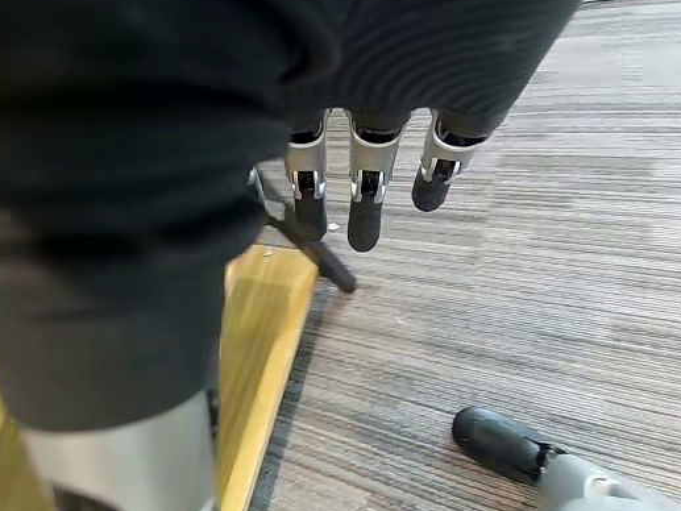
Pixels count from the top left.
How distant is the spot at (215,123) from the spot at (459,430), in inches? 20.9 in
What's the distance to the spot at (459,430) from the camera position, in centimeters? 49.5 cm
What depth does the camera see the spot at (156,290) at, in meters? 0.051 m
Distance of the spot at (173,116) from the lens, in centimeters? 4.4 cm
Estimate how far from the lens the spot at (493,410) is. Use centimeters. 50.4 cm
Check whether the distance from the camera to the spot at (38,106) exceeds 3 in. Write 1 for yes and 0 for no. 0
